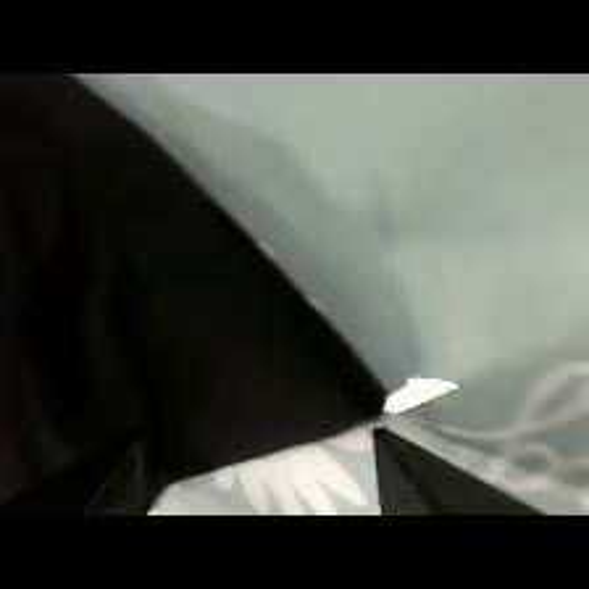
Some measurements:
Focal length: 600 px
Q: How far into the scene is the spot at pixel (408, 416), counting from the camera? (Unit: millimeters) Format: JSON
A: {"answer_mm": 162}
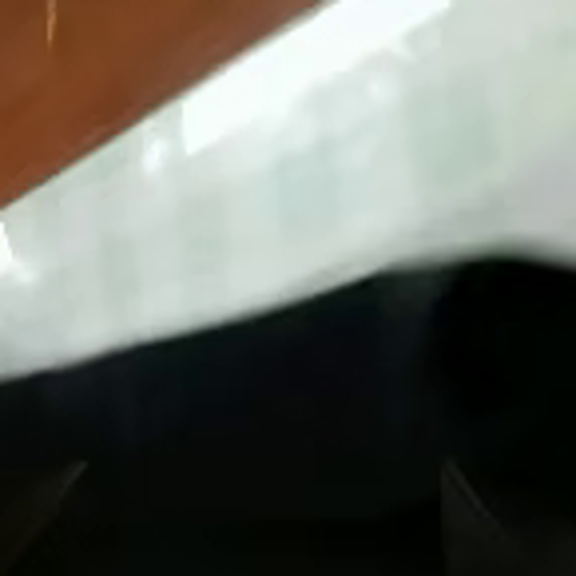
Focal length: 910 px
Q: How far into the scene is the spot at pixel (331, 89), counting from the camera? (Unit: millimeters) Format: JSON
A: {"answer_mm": 388}
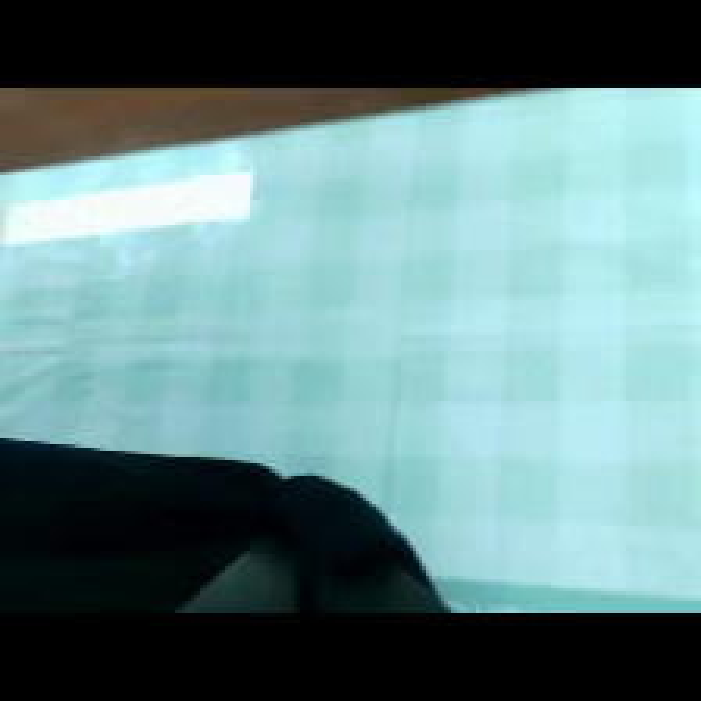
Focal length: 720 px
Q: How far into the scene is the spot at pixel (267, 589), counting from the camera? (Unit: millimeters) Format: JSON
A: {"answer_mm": 140}
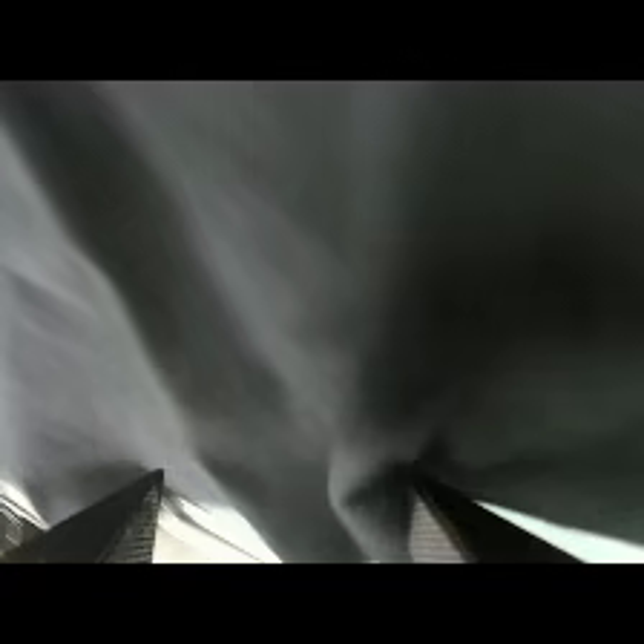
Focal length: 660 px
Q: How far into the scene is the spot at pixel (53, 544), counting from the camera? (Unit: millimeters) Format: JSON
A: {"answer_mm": 138}
